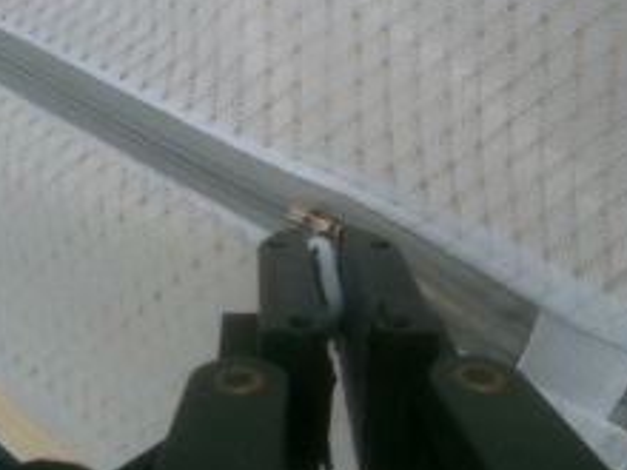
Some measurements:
[INFO] farther target (the white label at pixel (588,371), the point at (332,217)): the point at (332,217)
[INFO] the point at (588,423) depth: 0.12 m
[INFO] the point at (75,12) depth from viewpoint: 0.19 m
[INFO] measured distance the white label at pixel (588,371) to the point at (24,69): 0.18 m
[INFO] distant one of the point at (249,420), the point at (24,69): the point at (24,69)
[INFO] the point at (215,29) z distance from camera: 0.17 m
